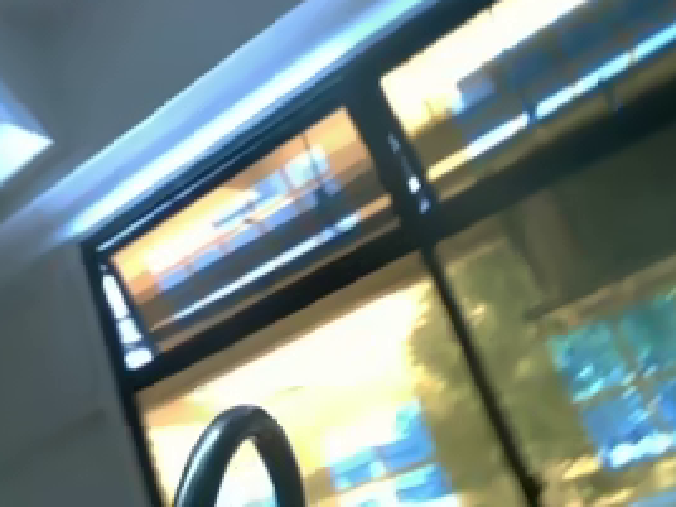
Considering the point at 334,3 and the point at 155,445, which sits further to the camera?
the point at 155,445

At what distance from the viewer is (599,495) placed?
2.598 metres

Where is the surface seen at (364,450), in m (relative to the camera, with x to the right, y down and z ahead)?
(0.087, 0.702, 2.940)

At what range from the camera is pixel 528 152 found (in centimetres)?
287.6

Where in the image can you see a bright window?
(599,240)

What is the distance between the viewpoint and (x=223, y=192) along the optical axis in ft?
10.862

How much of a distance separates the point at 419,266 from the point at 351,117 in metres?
0.622

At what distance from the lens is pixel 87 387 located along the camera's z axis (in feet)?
10.806

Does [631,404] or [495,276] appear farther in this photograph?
[495,276]

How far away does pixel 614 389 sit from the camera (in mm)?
2648

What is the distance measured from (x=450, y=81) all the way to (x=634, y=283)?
92.8 cm

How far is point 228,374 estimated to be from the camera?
321.2 cm

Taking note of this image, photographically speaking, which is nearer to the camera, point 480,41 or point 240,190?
point 480,41

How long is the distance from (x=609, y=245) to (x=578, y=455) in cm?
65.5

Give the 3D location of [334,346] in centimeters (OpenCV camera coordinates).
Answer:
(-2.3, 34.7, 305.9)

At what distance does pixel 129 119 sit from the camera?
109.84 inches

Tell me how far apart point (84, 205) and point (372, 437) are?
140.9cm

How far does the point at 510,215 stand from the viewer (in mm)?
2867
